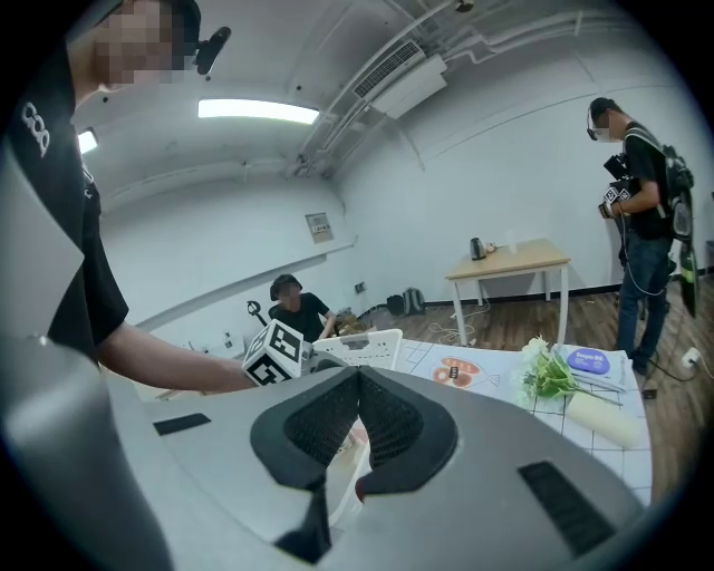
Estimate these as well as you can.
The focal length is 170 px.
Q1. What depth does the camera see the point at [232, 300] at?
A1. Around 2.06 m.

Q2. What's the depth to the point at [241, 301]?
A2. It's roughly 2.13 m from the lens.

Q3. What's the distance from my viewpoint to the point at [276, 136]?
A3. That's 1.86 m.

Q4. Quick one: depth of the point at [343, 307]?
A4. That's 3.17 m.

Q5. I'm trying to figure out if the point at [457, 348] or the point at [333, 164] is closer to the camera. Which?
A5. The point at [457, 348] is in front.

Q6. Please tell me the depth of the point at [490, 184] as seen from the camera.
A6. Its depth is about 1.52 m.

